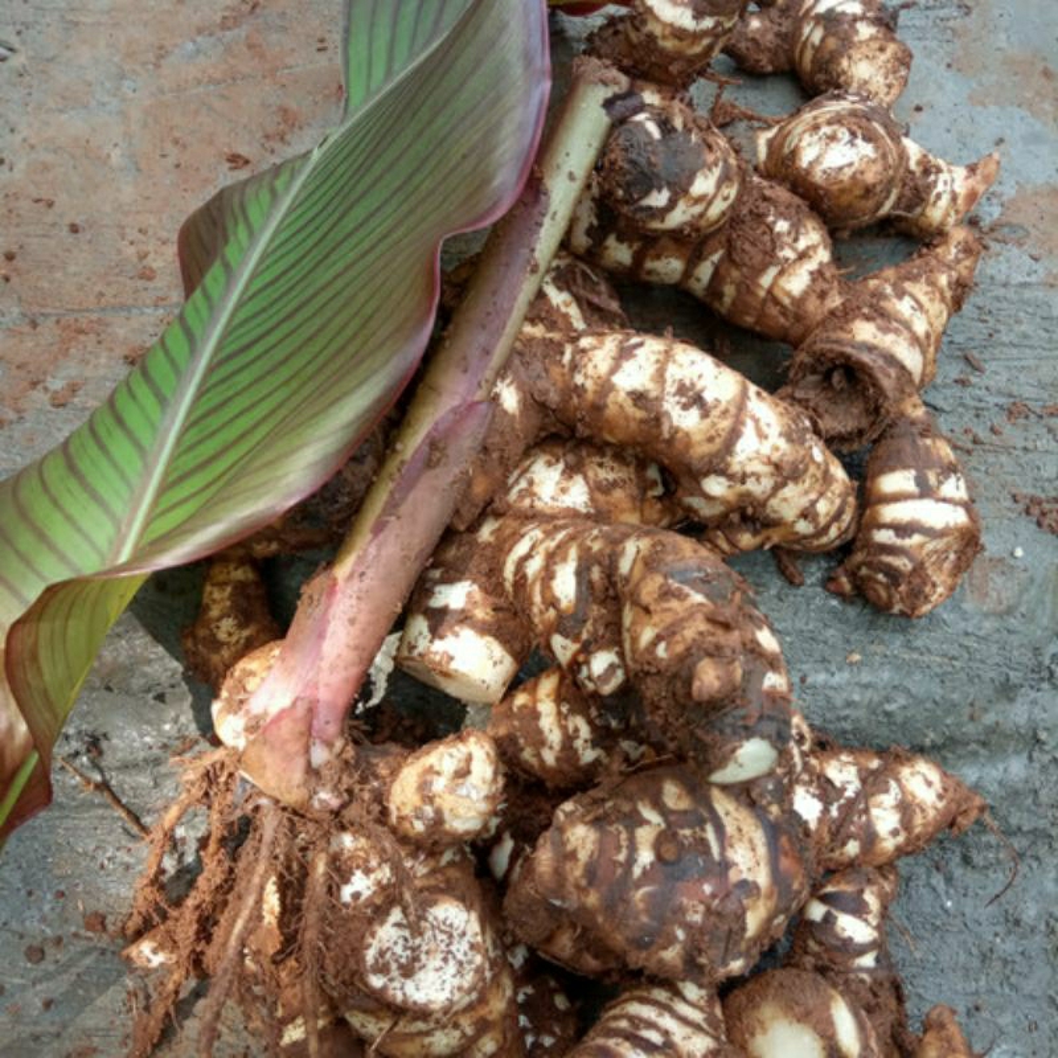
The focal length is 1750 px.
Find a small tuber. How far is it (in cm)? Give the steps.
Position in the image: (868, 169)
Edges: (757, 135), (976, 201)
Size in the image = sqrt((976 - 757)^2 + (201 - 135)^2) = 229 px
Real size: about 7.4 cm
Depth = focal length * real size / size in the image = 1750 * 7.4 / 229 = 56.6 cm
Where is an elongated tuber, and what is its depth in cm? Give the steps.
Position in the image: (716, 858)
Edges: (509, 918), (970, 791)
Size in the image = sqrt((970 - 509)^2 + (918 - 791)^2) = 478 px
Real size: about 13.0 cm
Depth = focal length * real size / size in the image = 1750 * 13.0 / 478 = 47.6 cm
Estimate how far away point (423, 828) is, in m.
0.483
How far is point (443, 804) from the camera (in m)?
0.481
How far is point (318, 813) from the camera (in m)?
0.488
